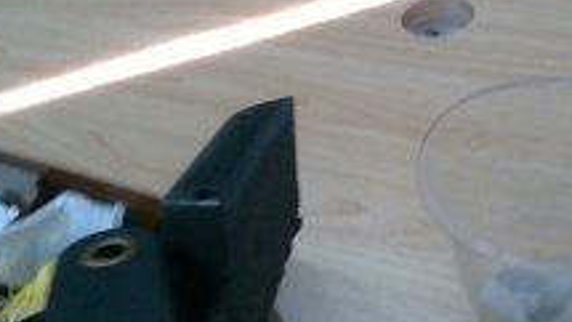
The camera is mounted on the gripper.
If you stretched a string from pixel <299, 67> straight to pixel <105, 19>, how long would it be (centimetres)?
19.9cm
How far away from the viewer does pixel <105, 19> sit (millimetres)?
489mm
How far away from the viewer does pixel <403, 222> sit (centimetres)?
26.2cm
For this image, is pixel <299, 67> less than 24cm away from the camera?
No
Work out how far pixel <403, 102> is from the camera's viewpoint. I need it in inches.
12.6in
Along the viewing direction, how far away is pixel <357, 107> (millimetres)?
328mm
